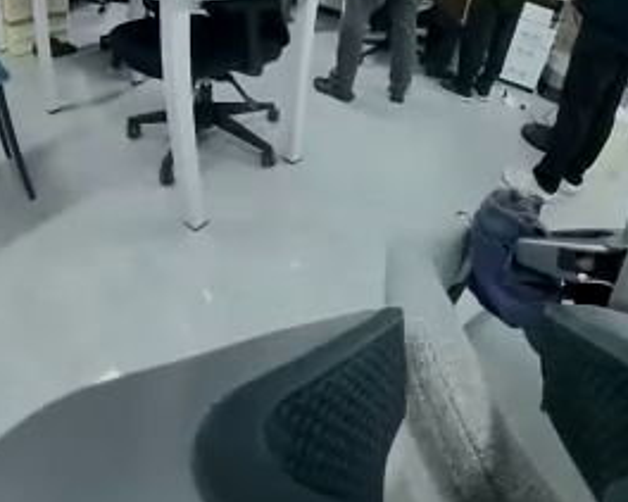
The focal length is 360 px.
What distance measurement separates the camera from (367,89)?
83.71 inches

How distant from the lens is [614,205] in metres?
1.37

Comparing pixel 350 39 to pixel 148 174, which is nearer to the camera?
pixel 148 174

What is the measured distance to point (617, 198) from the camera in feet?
4.62

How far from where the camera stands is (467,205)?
1.37m

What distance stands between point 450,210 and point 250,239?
2.428ft

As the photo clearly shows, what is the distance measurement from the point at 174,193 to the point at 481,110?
1846 mm

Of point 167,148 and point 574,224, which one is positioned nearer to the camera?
point 574,224

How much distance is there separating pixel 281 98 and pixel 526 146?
1.44 metres

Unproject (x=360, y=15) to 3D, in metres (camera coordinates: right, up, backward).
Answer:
(0.160, 1.216, -1.645)

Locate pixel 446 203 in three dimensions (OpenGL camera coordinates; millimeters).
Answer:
(516, 176, -1382)

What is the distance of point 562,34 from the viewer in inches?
82.35

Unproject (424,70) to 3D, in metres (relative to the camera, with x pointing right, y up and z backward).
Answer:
(0.791, 1.400, -2.486)

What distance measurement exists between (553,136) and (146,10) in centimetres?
187.2

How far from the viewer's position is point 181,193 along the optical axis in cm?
117.8

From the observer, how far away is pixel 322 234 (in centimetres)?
125.8

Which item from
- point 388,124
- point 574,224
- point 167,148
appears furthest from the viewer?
point 388,124

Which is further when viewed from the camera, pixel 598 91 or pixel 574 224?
pixel 574 224

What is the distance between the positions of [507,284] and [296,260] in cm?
89.8

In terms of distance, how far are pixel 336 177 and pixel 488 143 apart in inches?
36.41

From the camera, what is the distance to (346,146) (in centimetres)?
163.8

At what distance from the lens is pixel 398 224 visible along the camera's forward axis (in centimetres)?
128.9

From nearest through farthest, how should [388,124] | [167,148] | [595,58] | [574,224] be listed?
[595,58] < [574,224] < [167,148] < [388,124]
